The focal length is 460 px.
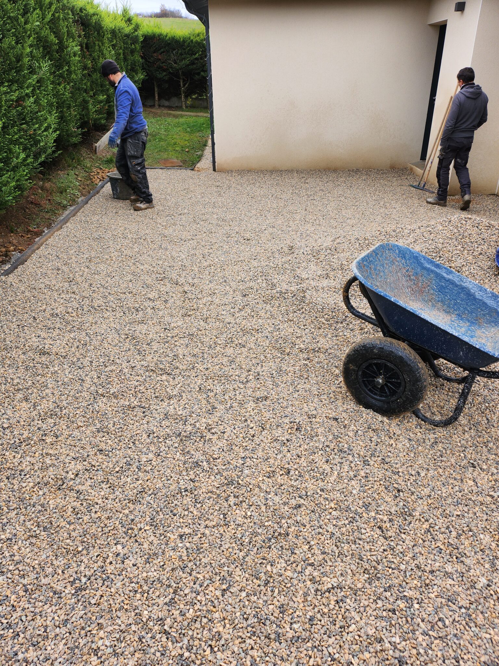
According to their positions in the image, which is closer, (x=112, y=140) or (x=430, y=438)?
(x=430, y=438)

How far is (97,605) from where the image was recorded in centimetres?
188

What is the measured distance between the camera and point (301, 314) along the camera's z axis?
4.16m

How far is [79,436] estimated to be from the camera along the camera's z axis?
2773 millimetres

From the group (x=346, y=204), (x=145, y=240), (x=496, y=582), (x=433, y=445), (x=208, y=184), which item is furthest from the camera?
(x=208, y=184)

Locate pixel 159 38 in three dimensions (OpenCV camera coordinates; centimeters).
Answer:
(-310, -1016, 1573)

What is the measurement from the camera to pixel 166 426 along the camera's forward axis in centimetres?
285

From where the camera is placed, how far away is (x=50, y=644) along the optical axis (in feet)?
5.75

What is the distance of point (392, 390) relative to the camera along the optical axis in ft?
9.21

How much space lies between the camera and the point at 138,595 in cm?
191

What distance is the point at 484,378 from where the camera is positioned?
11.0ft

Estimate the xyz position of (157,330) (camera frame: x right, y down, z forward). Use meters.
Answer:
(-0.79, -0.02, 3.91)

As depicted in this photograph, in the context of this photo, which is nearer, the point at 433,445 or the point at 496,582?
the point at 496,582

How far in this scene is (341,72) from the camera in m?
8.56

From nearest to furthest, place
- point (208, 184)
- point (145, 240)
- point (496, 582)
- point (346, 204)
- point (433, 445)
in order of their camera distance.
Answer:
point (496, 582)
point (433, 445)
point (145, 240)
point (346, 204)
point (208, 184)

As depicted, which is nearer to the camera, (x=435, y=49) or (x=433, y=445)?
(x=433, y=445)

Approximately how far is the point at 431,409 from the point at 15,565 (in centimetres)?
248

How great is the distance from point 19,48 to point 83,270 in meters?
3.45

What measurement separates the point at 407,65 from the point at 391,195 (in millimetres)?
2835

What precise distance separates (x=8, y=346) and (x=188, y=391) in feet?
5.41

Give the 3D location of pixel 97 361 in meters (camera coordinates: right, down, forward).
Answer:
(-1.17, 0.22, 3.51)

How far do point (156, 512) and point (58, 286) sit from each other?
10.3ft

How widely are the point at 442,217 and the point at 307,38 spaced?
4.56 m
